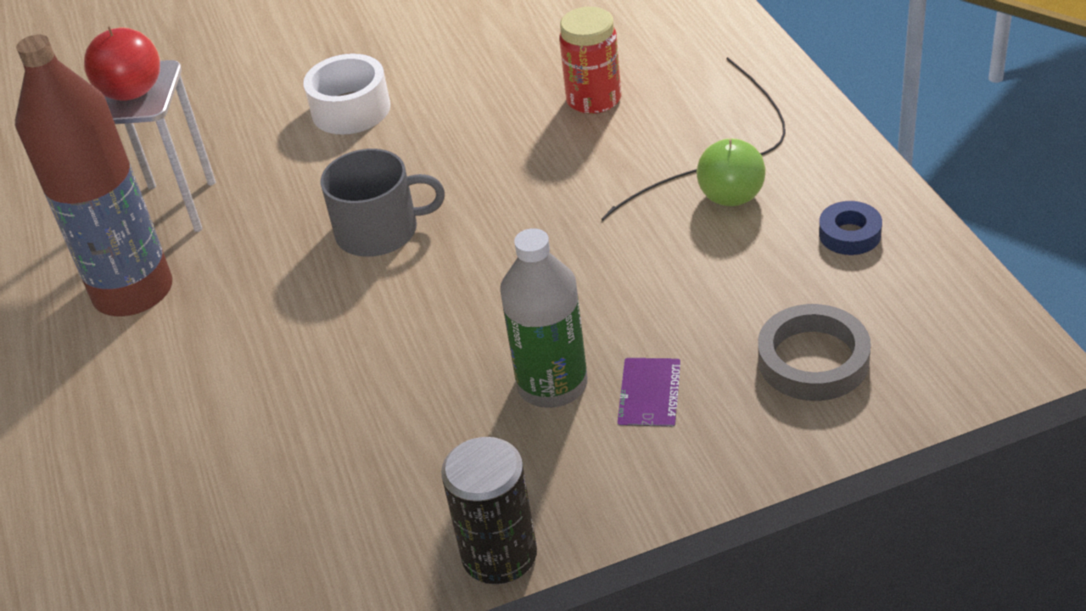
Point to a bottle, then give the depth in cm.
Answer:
[543, 324], 131.4 cm

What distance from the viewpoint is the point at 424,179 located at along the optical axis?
155.5 cm

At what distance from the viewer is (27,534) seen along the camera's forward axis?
1.344 meters

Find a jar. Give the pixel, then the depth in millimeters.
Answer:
(590, 60), 1655 millimeters

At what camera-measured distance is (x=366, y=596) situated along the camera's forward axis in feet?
4.118

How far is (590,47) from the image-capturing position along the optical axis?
64.85 inches

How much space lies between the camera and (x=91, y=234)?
1.466 m

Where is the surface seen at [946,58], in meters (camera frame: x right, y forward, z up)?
(0.839, 3.064, 0.514)

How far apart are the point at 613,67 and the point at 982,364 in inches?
21.85

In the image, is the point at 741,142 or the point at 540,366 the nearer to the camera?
the point at 540,366

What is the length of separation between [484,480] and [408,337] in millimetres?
333

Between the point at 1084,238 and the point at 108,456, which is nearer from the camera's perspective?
the point at 108,456

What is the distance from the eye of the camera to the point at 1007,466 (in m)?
0.966

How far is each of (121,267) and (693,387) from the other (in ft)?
1.947

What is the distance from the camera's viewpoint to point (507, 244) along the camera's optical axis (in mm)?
1564

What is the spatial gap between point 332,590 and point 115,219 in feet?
1.499

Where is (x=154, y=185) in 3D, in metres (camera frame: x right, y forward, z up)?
(-0.447, 1.698, 0.138)

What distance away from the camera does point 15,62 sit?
1925 mm

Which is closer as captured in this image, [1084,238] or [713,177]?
[713,177]
